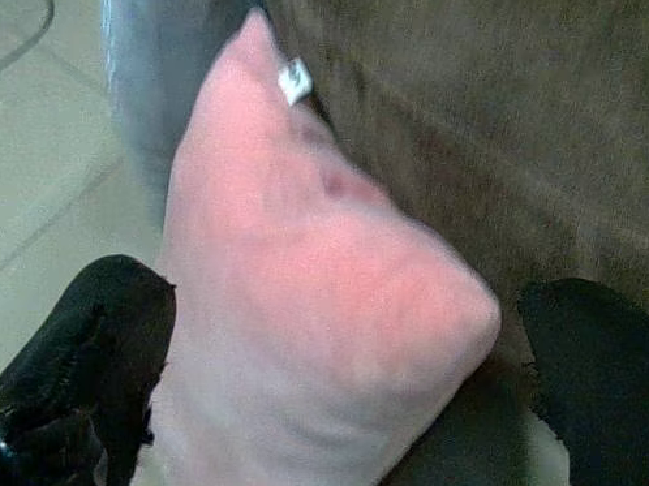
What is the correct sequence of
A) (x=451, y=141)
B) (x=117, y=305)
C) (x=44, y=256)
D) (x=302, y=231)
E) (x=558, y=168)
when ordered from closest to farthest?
(x=117, y=305), (x=558, y=168), (x=451, y=141), (x=302, y=231), (x=44, y=256)

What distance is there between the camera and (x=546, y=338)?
0.311ft

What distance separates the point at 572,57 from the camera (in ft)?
0.488

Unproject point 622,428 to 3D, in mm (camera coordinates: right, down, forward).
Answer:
(40, 25, 71)

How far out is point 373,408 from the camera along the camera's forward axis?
0.207 m

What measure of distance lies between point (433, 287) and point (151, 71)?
0.980ft

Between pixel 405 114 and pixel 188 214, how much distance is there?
0.445 ft

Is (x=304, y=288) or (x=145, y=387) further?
(x=304, y=288)

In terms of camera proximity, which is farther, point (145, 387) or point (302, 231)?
point (302, 231)

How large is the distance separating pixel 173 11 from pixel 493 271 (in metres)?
0.266

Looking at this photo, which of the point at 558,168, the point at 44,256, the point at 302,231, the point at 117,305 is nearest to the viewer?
the point at 117,305

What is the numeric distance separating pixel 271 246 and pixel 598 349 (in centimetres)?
17.0

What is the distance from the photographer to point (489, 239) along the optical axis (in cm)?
20.2

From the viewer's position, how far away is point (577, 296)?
0.089 metres

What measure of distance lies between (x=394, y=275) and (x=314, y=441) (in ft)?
0.311

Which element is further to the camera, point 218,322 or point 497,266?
point 218,322

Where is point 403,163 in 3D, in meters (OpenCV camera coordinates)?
(0.033, -0.033, 0.225)

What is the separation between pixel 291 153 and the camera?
270 mm

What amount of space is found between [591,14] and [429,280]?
97mm

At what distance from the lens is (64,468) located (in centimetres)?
6.1

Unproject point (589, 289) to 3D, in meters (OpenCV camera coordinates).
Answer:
(0.044, 0.008, 0.090)

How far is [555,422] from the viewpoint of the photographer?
9.0 centimetres

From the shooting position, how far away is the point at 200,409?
307 millimetres
